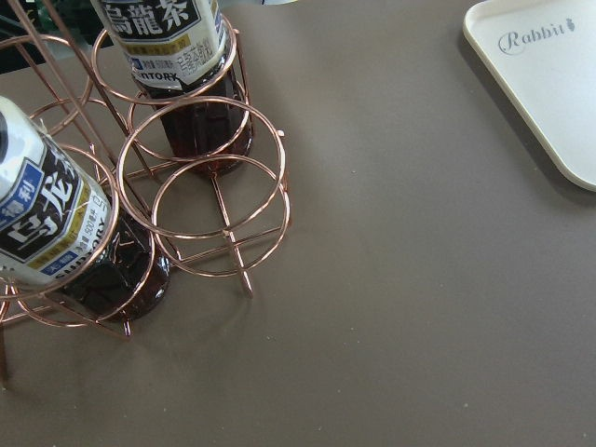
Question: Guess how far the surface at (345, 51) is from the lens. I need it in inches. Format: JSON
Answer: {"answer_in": 16.2}

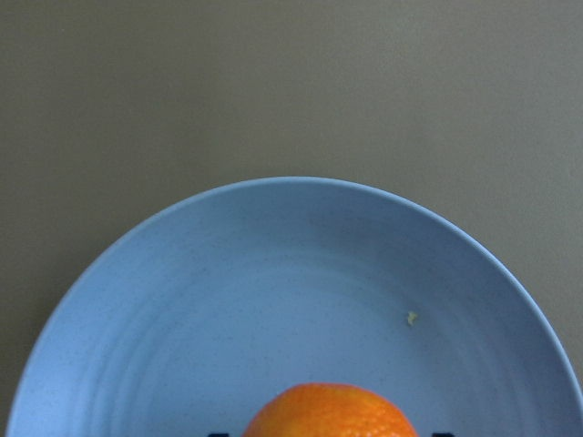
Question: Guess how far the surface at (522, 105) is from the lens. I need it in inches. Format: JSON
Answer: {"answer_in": 8.3}

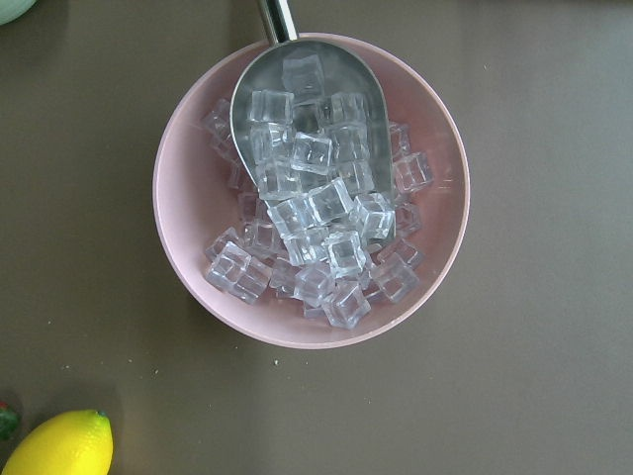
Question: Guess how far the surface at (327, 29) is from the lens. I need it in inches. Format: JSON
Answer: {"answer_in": 15.4}

